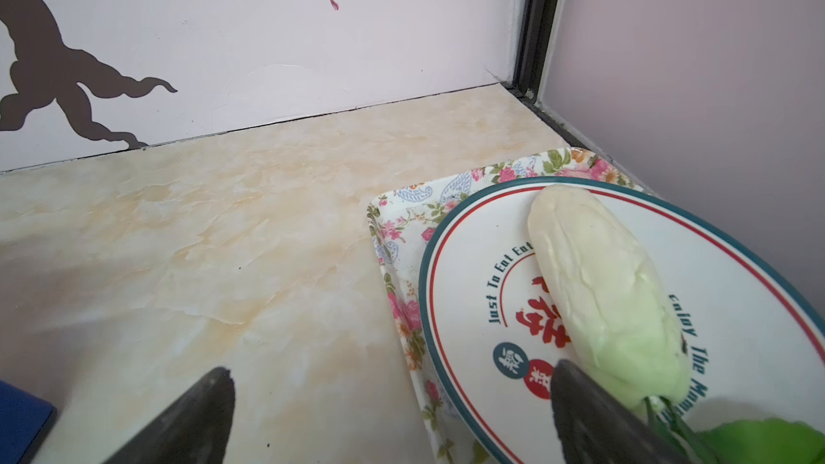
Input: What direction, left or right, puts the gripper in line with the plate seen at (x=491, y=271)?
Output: The lateral correction needed for the plate seen at (x=491, y=271) is to the right.
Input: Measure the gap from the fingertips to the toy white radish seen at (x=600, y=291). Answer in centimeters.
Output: The toy white radish seen at (x=600, y=291) lies roughly 12.9 centimeters from the fingertips.
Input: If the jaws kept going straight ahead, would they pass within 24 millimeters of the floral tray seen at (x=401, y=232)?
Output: Nope.
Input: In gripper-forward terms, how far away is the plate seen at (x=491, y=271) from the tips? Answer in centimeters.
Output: Looking down the gripper's axis, the fingertips are behind the plate seen at (x=491, y=271) by 11.6 centimeters.
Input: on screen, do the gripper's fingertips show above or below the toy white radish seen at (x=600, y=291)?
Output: In the image, the gripper's fingertips are below the toy white radish seen at (x=600, y=291).
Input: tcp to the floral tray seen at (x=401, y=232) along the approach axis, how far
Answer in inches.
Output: The along-axis distance from the fingertips to the floral tray seen at (x=401, y=232) works out to 6.6 inches.
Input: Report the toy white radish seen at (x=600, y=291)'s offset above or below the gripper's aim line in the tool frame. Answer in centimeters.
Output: The gripper's vertical error to the toy white radish seen at (x=600, y=291), expressed in its own frame, is 2.6 centimeters down.
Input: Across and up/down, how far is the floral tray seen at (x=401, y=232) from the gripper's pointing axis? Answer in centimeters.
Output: To center the floral tray seen at (x=401, y=232) on the tool axis, the gripper moves 0.5 centimeters right and 5.5 centimeters down.
